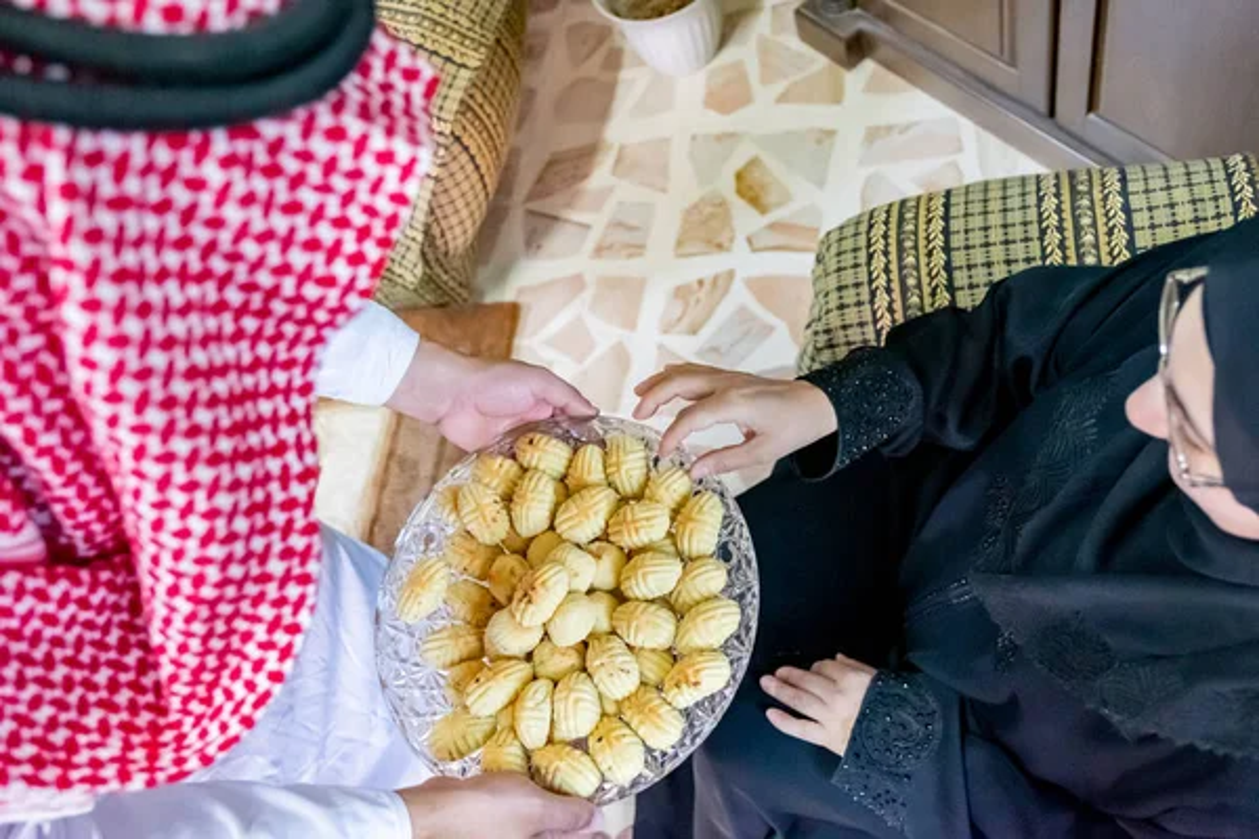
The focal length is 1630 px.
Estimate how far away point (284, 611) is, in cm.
97.2
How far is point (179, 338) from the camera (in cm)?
87.6
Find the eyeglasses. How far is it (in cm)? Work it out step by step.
Pixel: (1174, 405)
Endpoints: (1169, 273), (1192, 485)
Apparent size = √((1192 − 1169)² + (485 − 273)²) = 213 px
Actual size ≈ 12.8 cm
Depth = focal length × actual size ÷ apparent size = 1630 × 12.8 ÷ 213 = 98.0 cm
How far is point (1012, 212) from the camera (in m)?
1.427
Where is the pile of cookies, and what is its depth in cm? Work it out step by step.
Pixel: (573, 611)
Endpoints: (540, 783), (615, 435)
Apparent size = √((615 − 540)² + (783 − 435)²) = 356 px
Actual size ≈ 26.9 cm
Depth = focal length × actual size ÷ apparent size = 1630 × 26.9 ÷ 356 = 123.2 cm
